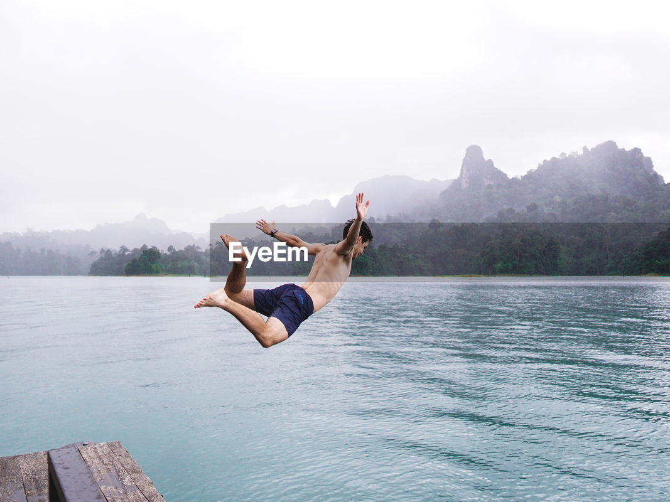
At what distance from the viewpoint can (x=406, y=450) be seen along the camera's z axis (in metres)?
12.4

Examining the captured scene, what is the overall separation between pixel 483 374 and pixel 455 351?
201 inches

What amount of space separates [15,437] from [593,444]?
48.8 ft

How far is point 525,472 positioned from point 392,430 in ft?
11.6

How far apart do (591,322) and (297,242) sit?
34.8 m

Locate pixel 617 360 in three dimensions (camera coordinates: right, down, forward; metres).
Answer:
(11.92, 4.63, 22.60)

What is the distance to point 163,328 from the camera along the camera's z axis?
36.3 meters

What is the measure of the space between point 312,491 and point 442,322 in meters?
27.4

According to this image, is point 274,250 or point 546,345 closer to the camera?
point 274,250

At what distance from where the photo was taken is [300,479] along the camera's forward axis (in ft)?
36.6

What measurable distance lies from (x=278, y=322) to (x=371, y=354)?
804 inches

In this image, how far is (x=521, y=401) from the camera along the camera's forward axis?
16324mm

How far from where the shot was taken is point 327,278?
5.63m

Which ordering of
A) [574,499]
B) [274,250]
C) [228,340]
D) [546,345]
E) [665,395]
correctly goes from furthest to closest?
[228,340], [546,345], [665,395], [574,499], [274,250]

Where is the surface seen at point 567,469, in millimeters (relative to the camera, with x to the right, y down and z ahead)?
(4956, 4664, 11418)

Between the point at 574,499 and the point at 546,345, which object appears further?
the point at 546,345

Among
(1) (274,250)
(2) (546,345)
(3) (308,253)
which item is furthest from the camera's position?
(2) (546,345)

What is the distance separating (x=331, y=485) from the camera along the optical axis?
1089 cm

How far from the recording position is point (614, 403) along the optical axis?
16.0m

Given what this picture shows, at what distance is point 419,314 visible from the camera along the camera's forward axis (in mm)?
43178

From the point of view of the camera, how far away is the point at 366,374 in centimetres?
2067

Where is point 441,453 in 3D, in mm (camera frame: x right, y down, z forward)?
(2446, 4682, 12325)

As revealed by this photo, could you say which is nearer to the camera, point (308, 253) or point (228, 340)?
point (308, 253)
